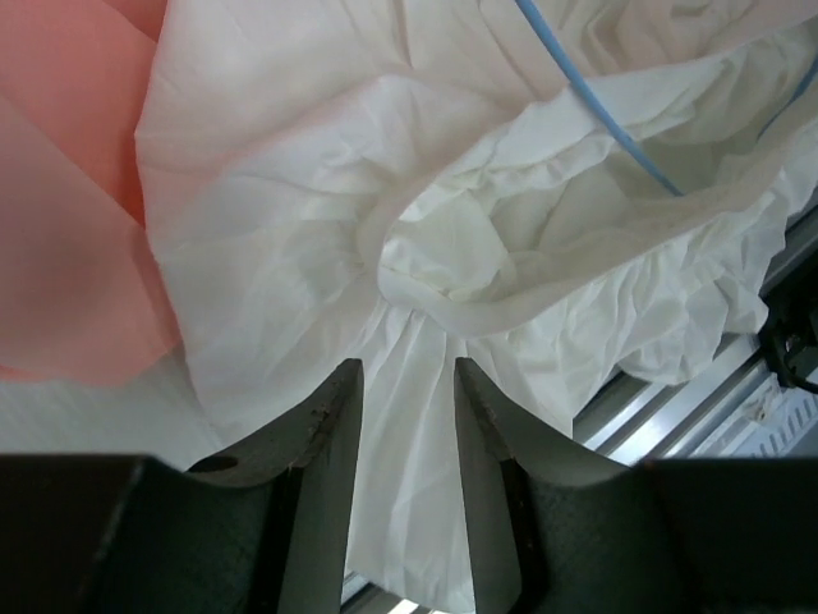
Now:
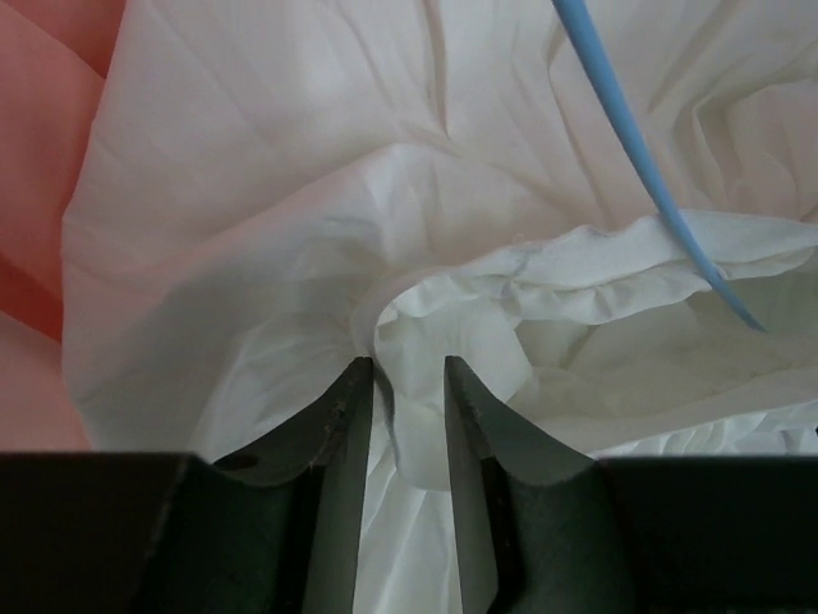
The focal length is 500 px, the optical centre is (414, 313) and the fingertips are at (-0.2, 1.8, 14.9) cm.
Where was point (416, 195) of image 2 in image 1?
[401, 112]
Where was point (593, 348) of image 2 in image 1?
[553, 229]
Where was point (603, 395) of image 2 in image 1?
[567, 265]
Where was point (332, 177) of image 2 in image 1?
[337, 101]
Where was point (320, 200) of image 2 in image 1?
[329, 119]
